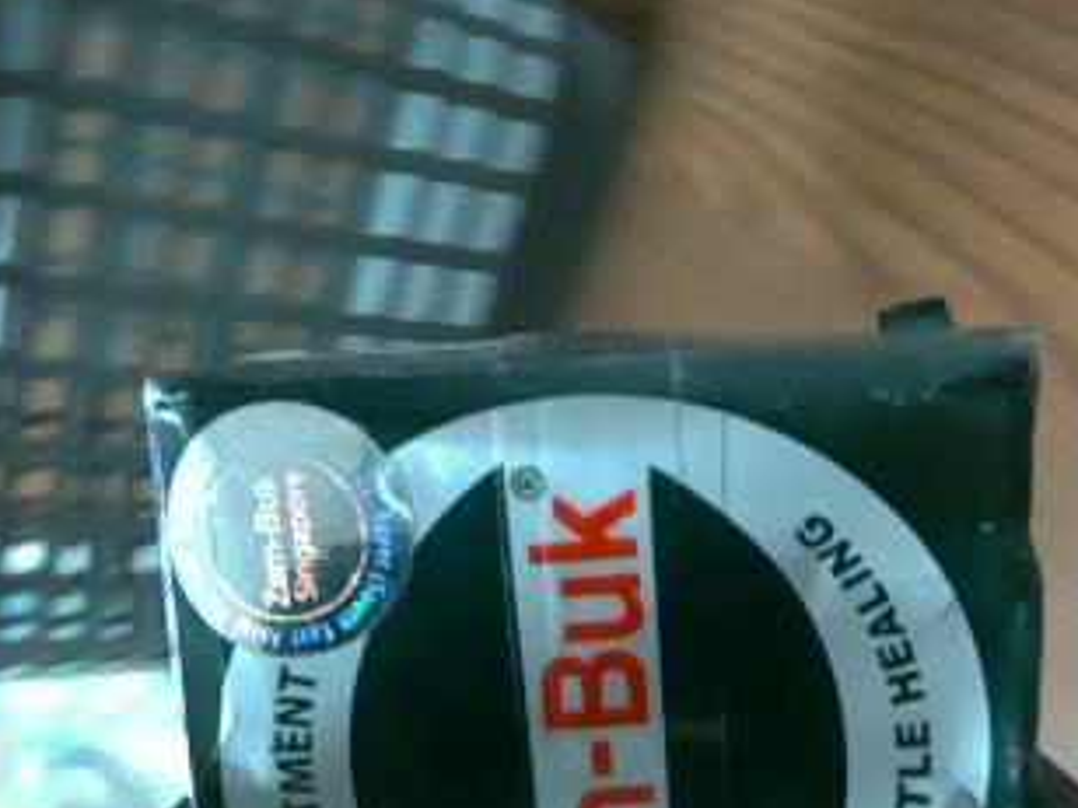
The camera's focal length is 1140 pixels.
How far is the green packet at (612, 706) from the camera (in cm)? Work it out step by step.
Actual span ≈ 5.8 cm
Opposite edges: (185, 715), (1036, 699)
Span in the image = √((1036 - 185)² + (715 - 699)²) = 851 px
Distance from the camera = focal length · actual span / span in the image = 1140 · 5.8 / 851 = 7.8 cm
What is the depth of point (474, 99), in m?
0.445
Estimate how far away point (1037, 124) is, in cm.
27.9
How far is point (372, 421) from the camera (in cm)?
7.5
